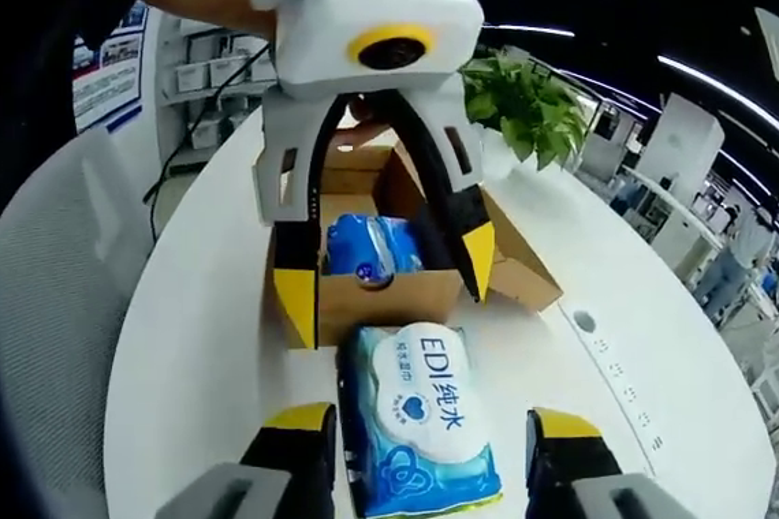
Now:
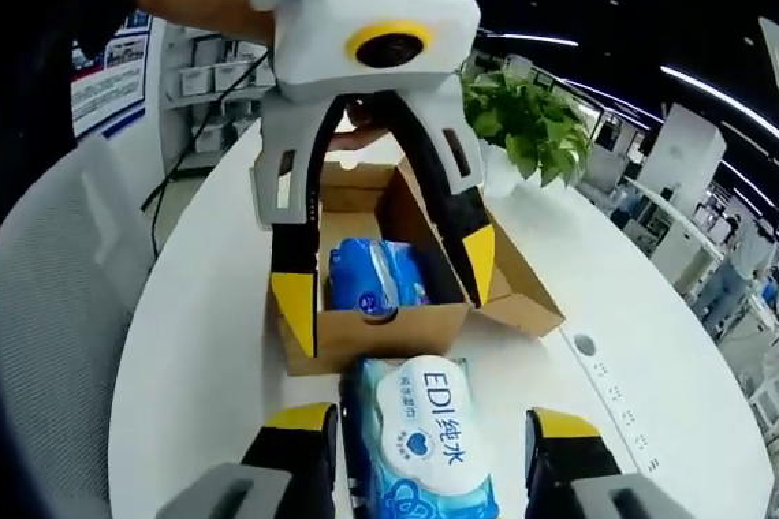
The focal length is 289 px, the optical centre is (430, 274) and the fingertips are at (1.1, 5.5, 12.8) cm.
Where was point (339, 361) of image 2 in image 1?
[337, 330]
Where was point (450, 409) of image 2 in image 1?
[447, 373]
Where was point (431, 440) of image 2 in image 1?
[428, 404]
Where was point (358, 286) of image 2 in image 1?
[355, 257]
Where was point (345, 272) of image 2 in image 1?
[342, 245]
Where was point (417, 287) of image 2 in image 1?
[414, 258]
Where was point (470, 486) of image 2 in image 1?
[469, 454]
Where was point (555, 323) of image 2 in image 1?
[553, 296]
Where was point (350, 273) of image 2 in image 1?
[347, 246]
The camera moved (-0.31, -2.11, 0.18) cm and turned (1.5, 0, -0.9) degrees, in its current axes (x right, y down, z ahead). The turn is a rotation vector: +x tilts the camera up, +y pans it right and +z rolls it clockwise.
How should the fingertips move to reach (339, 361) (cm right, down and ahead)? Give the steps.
Same point in image 1: (337, 330)
Lens distortion: too large to triangulate
Depth by eye ≈ 23.7 cm
Right of the camera ≈ -8.0 cm
Down from the camera ≈ 7.6 cm
Offset = (right, down, depth) − fingertips = (-8.0, 7.6, 23.7) − (1.1, 5.5, 12.8) = (-9.1, 2.1, 10.9) cm
Between the fingers? no
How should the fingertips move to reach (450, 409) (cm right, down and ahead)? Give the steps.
Same point in image 1: (447, 373)
Lens distortion: too large to triangulate
Depth by eye ≈ 19.0 cm
Right of the camera ≈ 1.4 cm
Down from the camera ≈ 9.6 cm
Offset = (right, down, depth) − fingertips = (1.4, 9.6, 19.0) − (1.1, 5.5, 12.8) = (0.3, 4.1, 6.2) cm
Between the fingers? no
